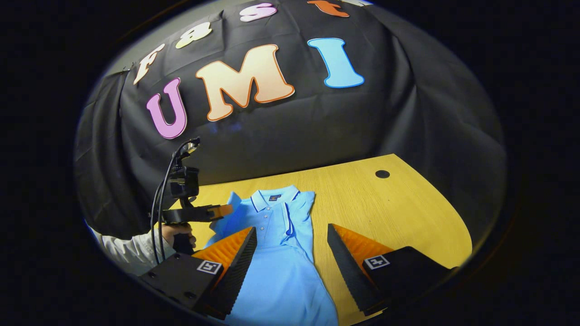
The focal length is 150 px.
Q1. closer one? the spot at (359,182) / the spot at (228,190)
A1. the spot at (359,182)

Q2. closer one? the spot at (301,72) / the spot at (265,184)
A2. the spot at (301,72)

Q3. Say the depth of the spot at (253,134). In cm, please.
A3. about 52.8 centimeters

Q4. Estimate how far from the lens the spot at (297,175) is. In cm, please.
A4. about 57.2 centimeters

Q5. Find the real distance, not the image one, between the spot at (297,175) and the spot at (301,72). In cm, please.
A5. about 45.9 centimeters

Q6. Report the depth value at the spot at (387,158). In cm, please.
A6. about 53.0 centimeters

